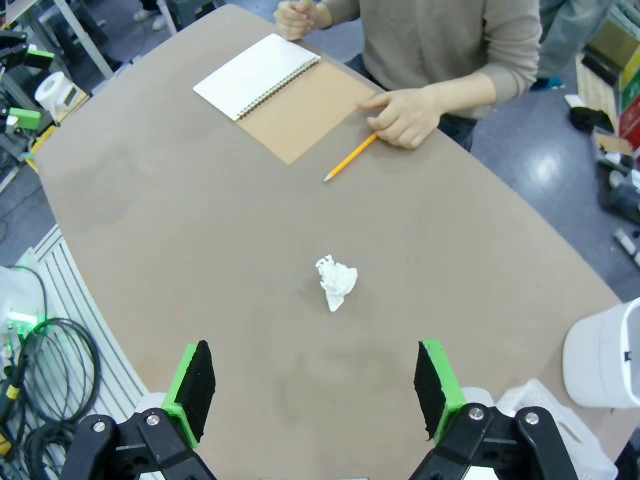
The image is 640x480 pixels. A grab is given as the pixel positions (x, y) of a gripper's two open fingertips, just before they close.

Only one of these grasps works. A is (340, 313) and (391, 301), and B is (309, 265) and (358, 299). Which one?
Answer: B

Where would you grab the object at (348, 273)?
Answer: [[313, 285], [365, 277]]

